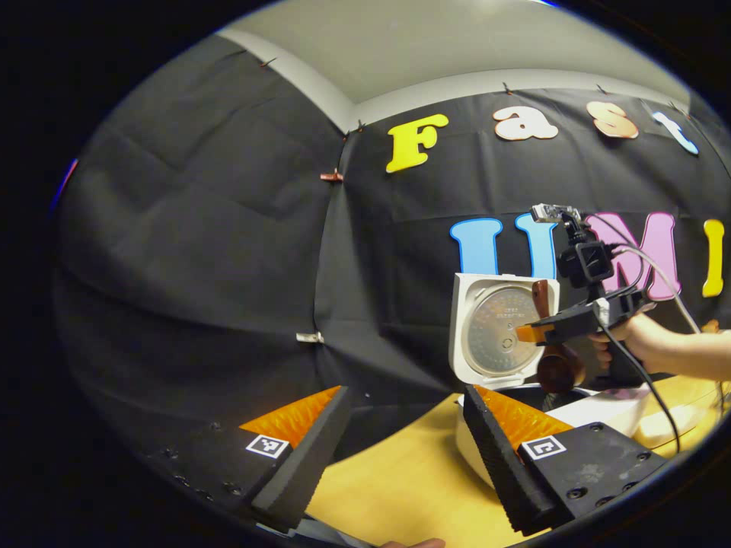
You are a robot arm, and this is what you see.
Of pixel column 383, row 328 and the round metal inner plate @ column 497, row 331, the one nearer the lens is the round metal inner plate @ column 497, row 331.
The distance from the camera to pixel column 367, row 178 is 37 inches.
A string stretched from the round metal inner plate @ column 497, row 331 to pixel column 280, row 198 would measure 30 inches.
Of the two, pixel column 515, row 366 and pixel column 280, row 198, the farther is pixel column 280, row 198.
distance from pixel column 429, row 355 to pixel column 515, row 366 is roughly 15 inches
